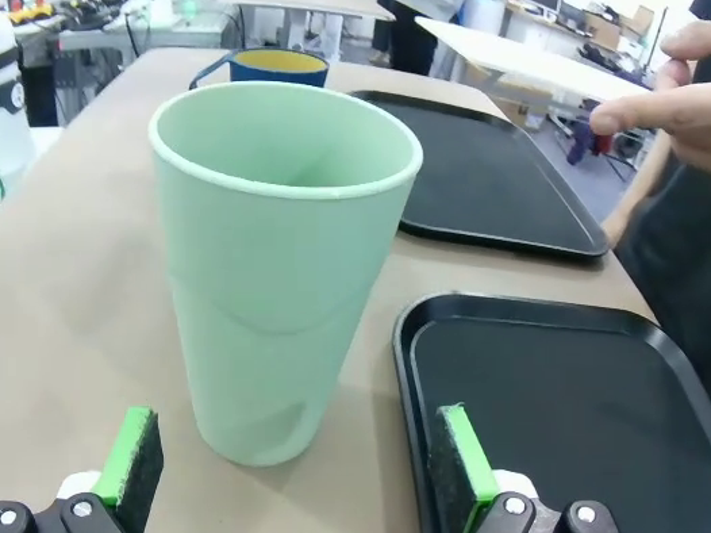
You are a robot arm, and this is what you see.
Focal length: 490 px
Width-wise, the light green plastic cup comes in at 7.3 centimeters.
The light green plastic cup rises 15.9 centimeters from the table.
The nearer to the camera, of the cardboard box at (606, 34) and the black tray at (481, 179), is the black tray.
